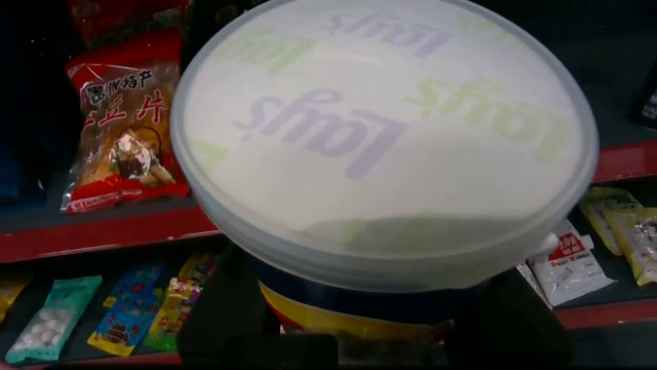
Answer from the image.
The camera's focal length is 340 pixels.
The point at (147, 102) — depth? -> approximately 0.491 meters
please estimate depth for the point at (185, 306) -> approximately 0.800 meters
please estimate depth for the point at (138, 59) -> approximately 0.523 meters
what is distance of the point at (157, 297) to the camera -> approximately 0.864 meters
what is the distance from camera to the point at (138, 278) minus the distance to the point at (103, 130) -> approximately 0.413 meters
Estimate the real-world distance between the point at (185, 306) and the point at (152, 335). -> approximately 0.091 meters
